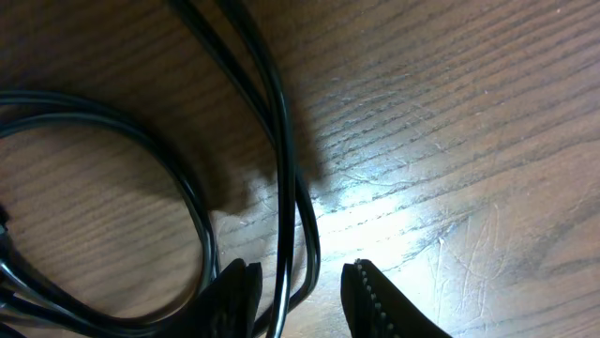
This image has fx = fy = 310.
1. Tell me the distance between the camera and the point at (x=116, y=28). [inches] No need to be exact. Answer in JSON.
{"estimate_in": 3}
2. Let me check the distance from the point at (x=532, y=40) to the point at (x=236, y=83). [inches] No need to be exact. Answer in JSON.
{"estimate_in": 4}
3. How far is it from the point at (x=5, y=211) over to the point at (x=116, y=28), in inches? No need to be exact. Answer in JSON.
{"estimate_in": 3}
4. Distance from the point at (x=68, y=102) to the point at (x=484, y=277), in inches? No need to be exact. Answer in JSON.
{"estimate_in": 7}
